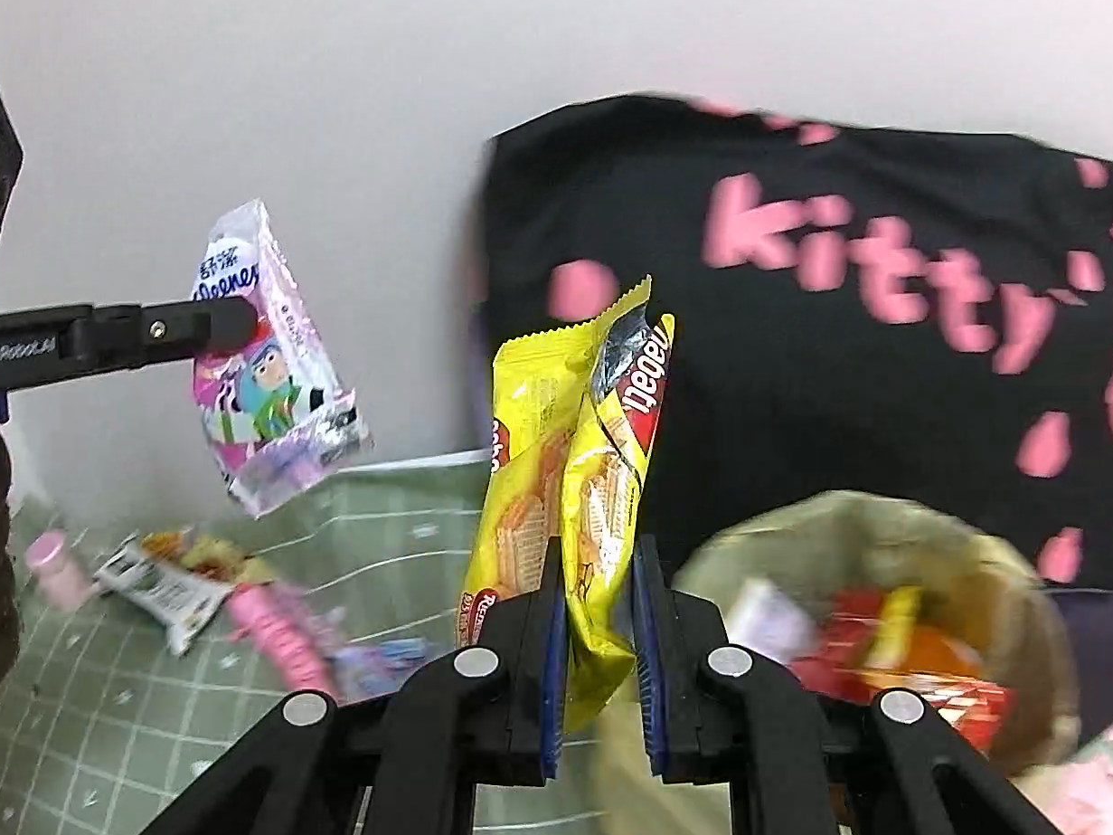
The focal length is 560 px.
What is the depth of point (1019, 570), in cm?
23.6
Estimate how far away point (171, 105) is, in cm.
27.8
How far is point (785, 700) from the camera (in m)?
0.067
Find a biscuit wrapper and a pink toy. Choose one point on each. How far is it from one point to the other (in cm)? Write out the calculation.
Biscuit wrapper: pixel (606, 471), depth ≈ 11.7 cm
Pink toy: pixel (254, 606), depth ≈ 36.1 cm
Offset in the image plane ≈ 30.5 cm
Depth offset = 36.1 − 11.7 = 24.4 cm
Straight-line distance = √(offset in the image plane² + depth offset²) = √(30.5² + 24.4²) = 39.1 cm
